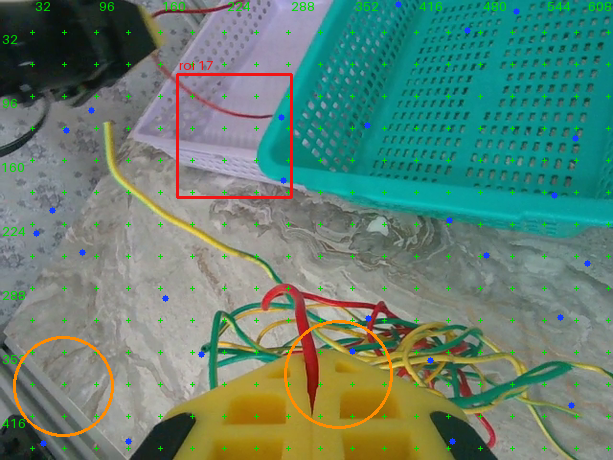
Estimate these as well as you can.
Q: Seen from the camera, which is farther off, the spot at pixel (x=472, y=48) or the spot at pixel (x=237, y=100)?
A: the spot at pixel (x=237, y=100)
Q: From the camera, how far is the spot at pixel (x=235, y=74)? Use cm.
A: approx. 56.8 centimeters
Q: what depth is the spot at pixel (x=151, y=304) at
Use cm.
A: approx. 44.1 centimeters
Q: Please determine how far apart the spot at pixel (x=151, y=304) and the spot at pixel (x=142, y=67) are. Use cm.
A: approx. 51.0 centimeters
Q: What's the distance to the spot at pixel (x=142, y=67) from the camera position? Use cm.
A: approx. 72.1 centimeters
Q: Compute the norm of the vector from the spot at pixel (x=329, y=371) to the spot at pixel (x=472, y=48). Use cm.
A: approx. 40.6 centimeters
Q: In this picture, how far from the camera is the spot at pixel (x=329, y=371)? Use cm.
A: approx. 8.0 centimeters
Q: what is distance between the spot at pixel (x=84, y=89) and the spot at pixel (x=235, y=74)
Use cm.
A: approx. 30.6 centimeters
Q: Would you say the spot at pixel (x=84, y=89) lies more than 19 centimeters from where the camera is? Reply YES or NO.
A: YES
